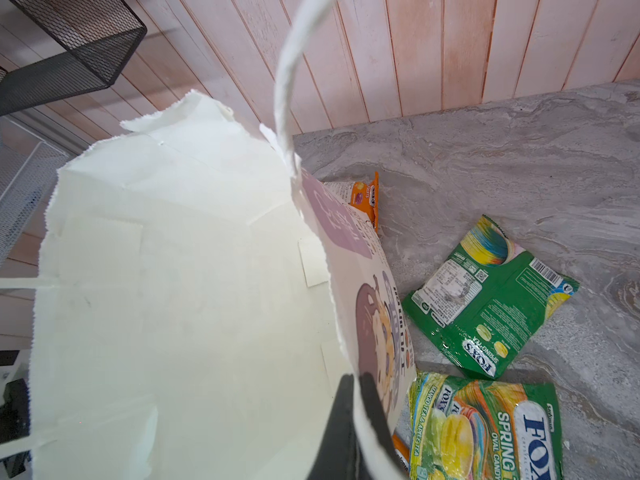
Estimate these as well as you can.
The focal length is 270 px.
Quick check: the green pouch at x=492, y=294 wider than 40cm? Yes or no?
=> no
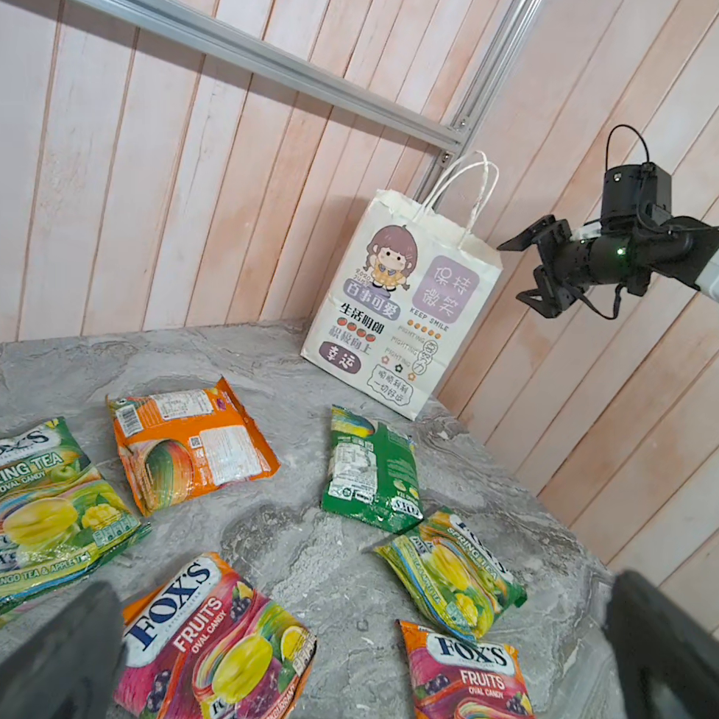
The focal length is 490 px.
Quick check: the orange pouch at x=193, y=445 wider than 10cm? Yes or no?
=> yes
